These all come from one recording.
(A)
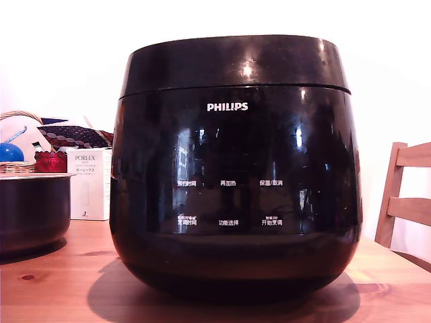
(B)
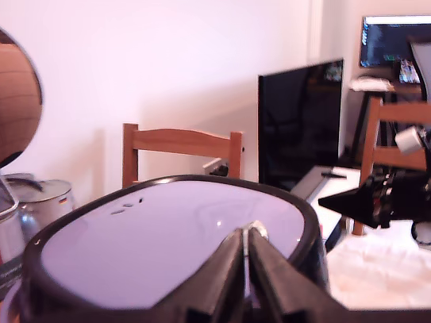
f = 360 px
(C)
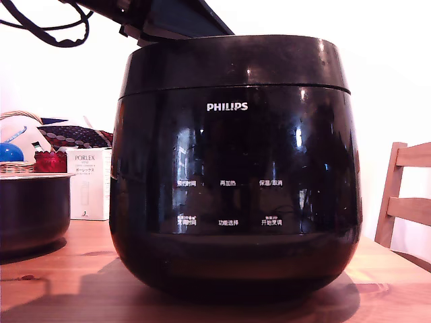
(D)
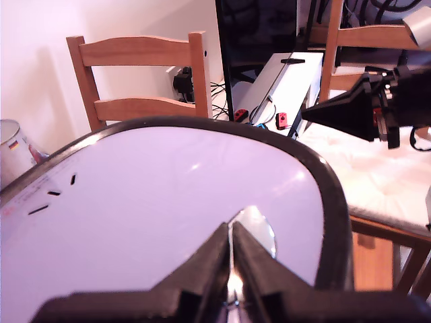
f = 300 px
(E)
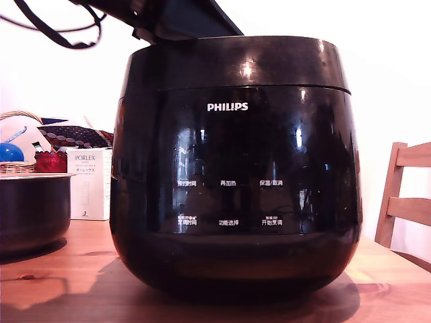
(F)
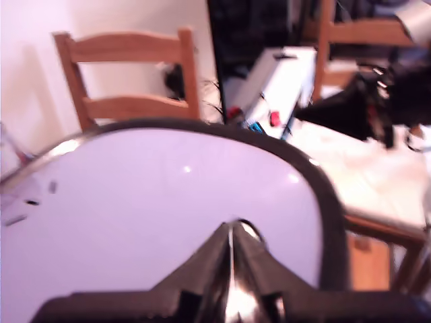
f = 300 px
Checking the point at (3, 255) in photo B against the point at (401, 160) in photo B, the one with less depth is the point at (3, 255) in photo B.
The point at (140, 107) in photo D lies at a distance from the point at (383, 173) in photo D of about 0.638m.
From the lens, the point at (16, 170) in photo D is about 0.487m away.
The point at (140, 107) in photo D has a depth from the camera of 0.709m.
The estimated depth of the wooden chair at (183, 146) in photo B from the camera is 0.900m.
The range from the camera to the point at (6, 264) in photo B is 0.568m.
